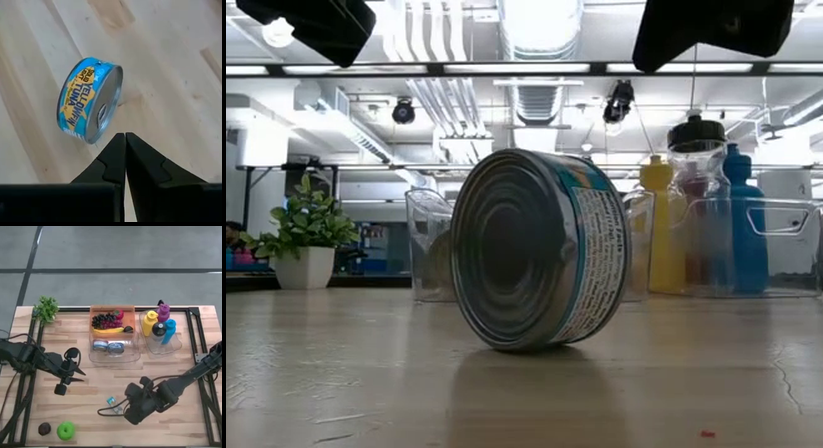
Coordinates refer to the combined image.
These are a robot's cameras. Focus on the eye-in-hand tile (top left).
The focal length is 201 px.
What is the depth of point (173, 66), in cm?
24.8
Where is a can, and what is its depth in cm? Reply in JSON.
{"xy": [89, 101], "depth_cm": 16.9}
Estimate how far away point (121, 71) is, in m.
0.217
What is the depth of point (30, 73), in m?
0.274
